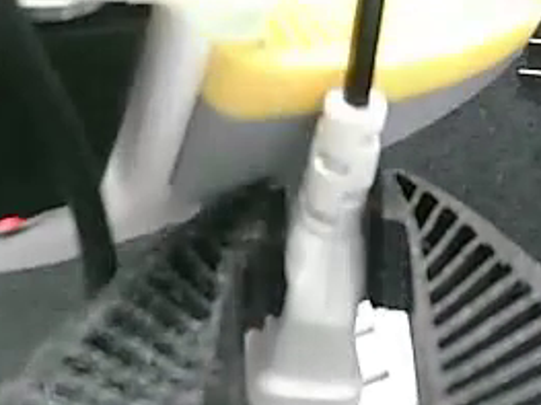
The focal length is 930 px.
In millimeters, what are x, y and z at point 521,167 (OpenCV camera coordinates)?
(70, -9, 257)

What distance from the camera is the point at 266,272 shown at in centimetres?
12.4

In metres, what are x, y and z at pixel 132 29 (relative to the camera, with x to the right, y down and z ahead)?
(-0.016, -0.020, 0.109)

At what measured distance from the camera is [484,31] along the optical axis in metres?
0.136

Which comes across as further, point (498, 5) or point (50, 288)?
point (50, 288)

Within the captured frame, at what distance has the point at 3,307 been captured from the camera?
263 mm

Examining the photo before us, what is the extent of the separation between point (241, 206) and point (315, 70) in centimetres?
2.1

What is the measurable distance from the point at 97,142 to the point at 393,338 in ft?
0.422

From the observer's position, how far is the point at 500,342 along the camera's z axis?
0.322ft

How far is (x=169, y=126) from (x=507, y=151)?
163 mm

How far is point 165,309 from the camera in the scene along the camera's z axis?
107mm

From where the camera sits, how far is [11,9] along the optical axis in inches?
3.59

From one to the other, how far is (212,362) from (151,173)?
3.2 cm

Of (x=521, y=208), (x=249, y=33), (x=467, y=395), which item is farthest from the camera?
(x=521, y=208)

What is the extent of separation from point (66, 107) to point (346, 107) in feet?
0.117

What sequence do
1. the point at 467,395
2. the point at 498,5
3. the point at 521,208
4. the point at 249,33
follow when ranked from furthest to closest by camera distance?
the point at 521,208 > the point at 498,5 > the point at 249,33 > the point at 467,395

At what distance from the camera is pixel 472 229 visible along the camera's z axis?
0.380 ft

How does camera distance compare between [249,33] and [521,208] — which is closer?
[249,33]

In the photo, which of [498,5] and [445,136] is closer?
[498,5]

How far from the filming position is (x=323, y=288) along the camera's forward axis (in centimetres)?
12.9

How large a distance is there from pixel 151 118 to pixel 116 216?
1.5 centimetres

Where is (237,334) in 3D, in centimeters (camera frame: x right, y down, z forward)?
(-0.4, 1.5, 11.1)

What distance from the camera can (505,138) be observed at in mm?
263
